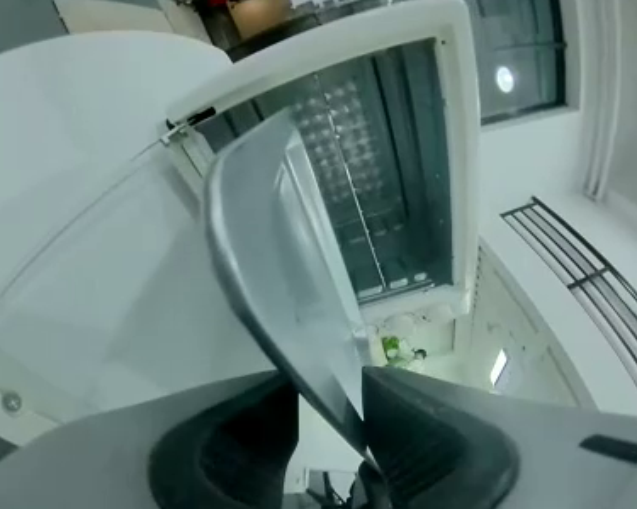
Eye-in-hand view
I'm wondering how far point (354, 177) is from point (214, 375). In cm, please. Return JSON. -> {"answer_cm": 41.3}
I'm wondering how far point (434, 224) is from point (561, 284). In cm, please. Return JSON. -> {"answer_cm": 298.1}
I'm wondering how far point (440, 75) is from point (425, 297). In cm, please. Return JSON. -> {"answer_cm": 28.4}
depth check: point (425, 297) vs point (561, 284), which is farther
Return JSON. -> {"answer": "point (561, 284)"}
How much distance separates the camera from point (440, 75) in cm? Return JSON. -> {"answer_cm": 17.0}
